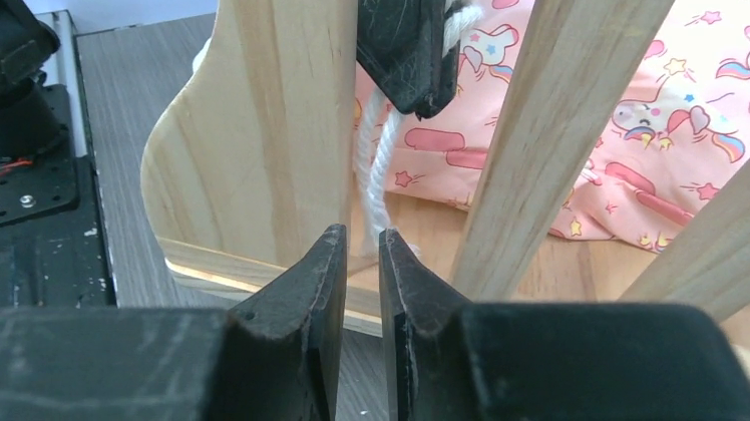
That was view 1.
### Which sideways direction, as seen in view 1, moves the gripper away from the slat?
left

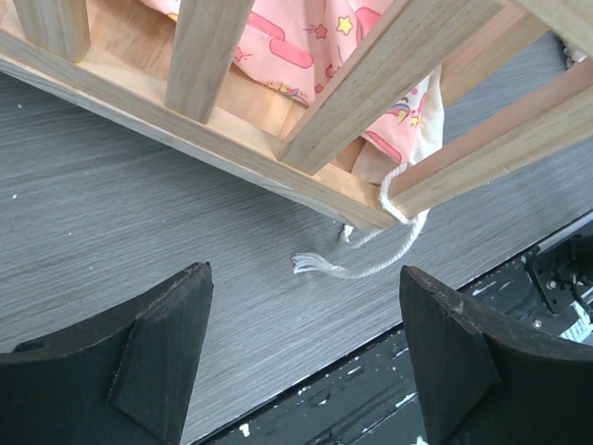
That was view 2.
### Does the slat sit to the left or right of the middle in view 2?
right

